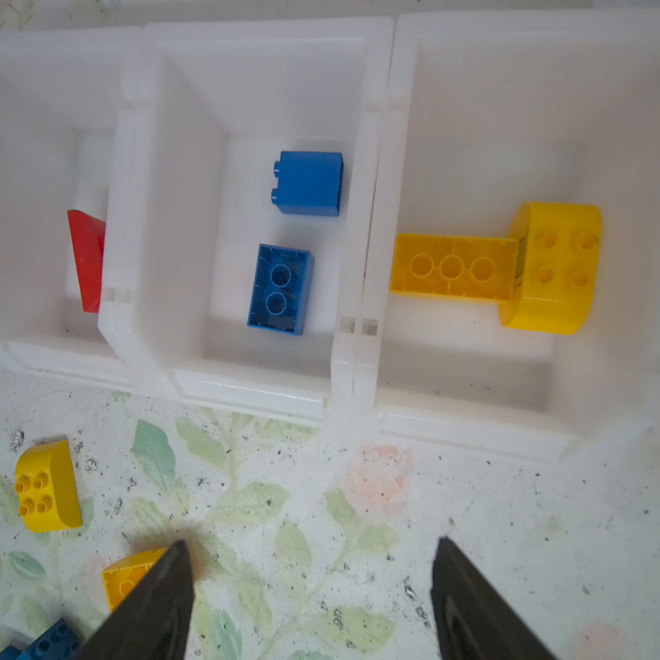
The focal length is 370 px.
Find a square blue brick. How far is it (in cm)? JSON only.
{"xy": [283, 267], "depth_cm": 22.7}
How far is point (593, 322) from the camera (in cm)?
18.0
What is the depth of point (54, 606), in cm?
29.2
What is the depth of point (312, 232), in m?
0.243
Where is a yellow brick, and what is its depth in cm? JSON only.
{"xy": [44, 482], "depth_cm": 26.6}
